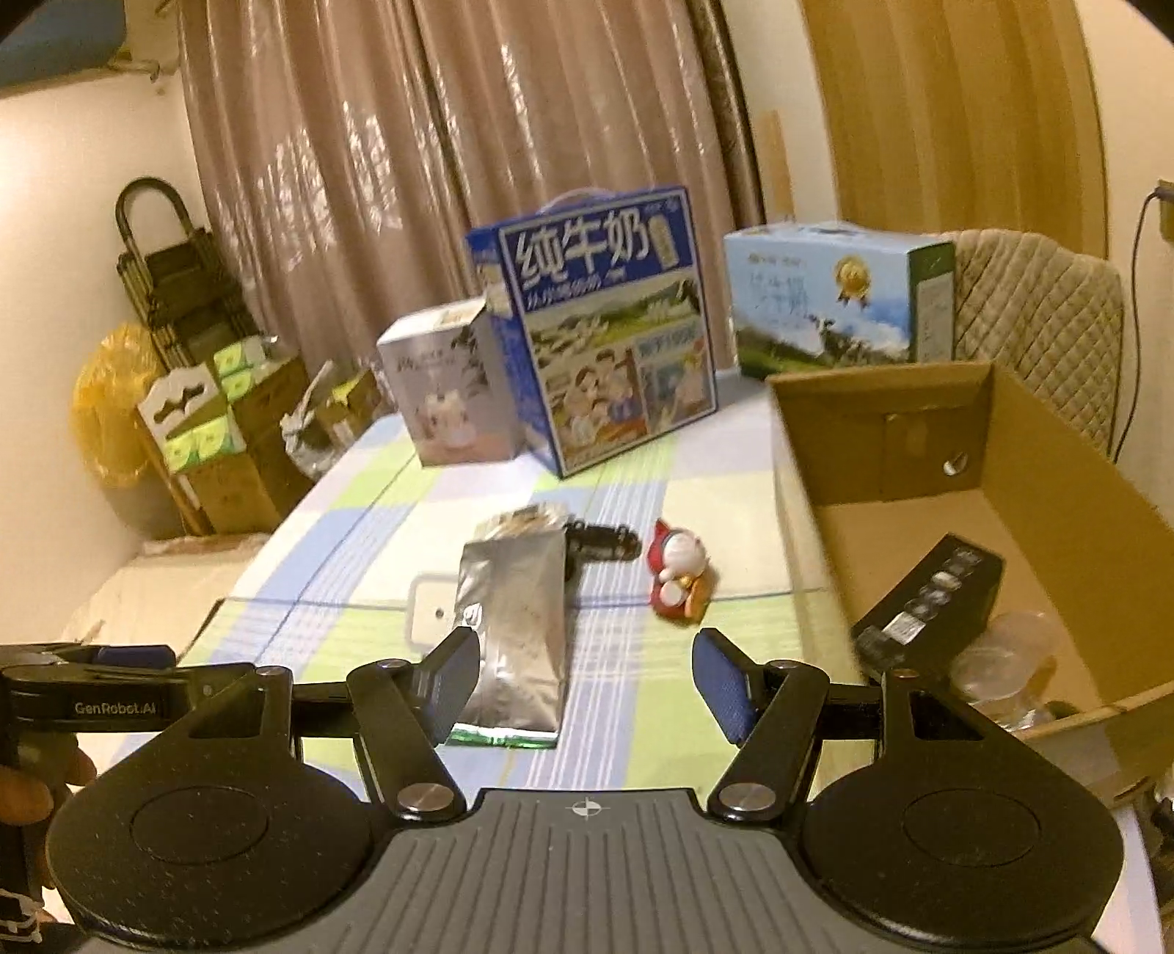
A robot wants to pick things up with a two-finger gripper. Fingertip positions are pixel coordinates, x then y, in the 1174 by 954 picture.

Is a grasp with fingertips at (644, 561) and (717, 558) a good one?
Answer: Yes

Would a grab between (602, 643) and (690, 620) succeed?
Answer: No

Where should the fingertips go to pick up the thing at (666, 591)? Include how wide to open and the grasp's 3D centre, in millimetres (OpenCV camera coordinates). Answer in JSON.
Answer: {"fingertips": [[621, 578], [736, 580]], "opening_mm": 90, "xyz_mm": [71, 55, 413]}

